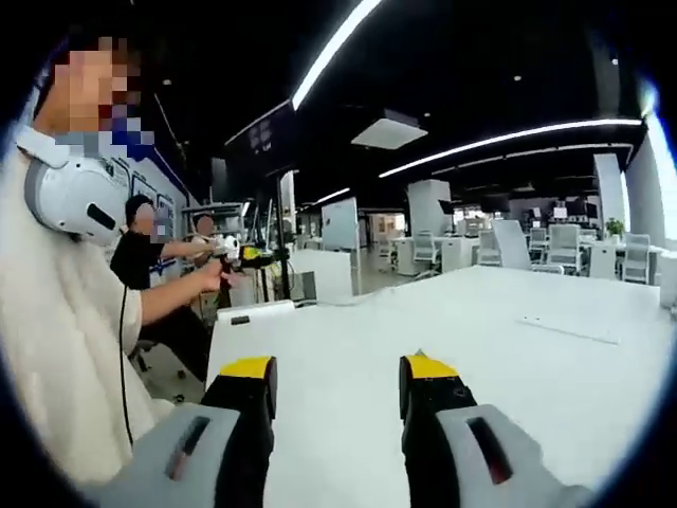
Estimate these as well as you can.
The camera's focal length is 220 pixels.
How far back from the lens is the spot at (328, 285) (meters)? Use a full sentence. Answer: Seen from the camera, the spot at (328, 285) lies at a depth of 2.15 m.
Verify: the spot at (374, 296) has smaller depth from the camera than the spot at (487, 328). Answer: No.
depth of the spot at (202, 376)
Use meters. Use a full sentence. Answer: From the lens, the spot at (202, 376) is about 1.01 m away.
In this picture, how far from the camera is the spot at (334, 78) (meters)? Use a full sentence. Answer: The spot at (334, 78) is at a depth of 2.04 m.
